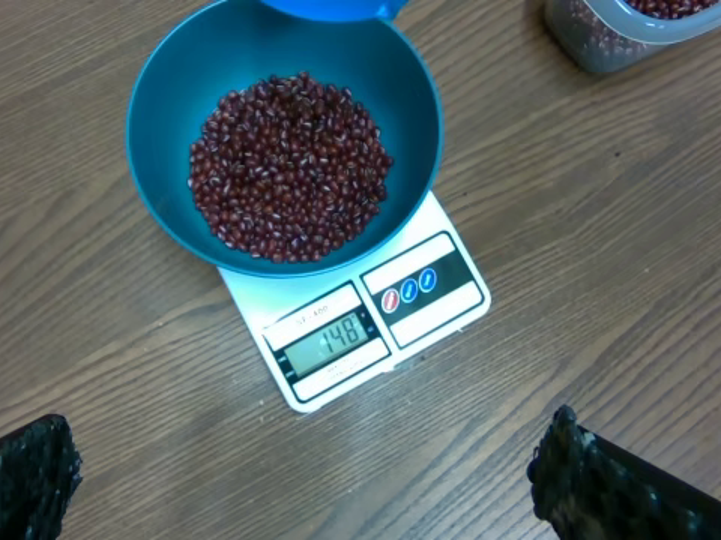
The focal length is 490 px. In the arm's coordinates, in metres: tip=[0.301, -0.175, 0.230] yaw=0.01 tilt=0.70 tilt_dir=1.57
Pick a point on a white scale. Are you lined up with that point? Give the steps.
White scale: pixel (344, 321)
Spot straight below the gripper: (307, 406)
Error right in the image ≈ 0.024 m
Error up in the image ≈ 0.055 m
Image right, in the arm's axes = (cos(yaw), sin(yaw)) = (cos(0.01), sin(0.01)) = (1.000, 0.010)
Image up, in the arm's axes = (-sin(yaw), cos(yaw)) = (-0.010, 1.000)
Move = error right · image right + error up · image up = 0.024 · (1.000, 0.010) + 0.055 · (-0.010, 1.000) = (0.023, 0.055) m
Target = tip + move = (0.301, -0.175) + (0.023, 0.055) = (0.324, -0.120) m
Length of the move = √(0.023² + 0.055²) = 0.060 m
Lined up (within 0.02 m)? 0.060 ≥ 0.02, so no
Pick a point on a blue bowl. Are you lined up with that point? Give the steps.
Blue bowl: pixel (241, 42)
Spot straight below the gripper: (307, 406)
Error right in the image ≈ -0.045 m
Error up in the image ≈ 0.217 m
Image right, in the arm's axes = (cos(yaw), sin(yaw)) = (cos(0.01), sin(0.01)) = (1.000, 0.010)
Image up, in the arm's axes = (-sin(yaw), cos(yaw)) = (-0.010, 1.000)
Move = error right · image right + error up · image up = -0.045 · (1.000, 0.010) + 0.217 · (-0.010, 1.000) = (-0.047, 0.217) m
Target = tip + move = (0.301, -0.175) + (-0.047, 0.217) = (0.254, 0.042) m
Length of the move = √((-0.047)² + 0.217²) = 0.222 m
Lined up (within 0.02 m)? 0.222 ≥ 0.02, so no
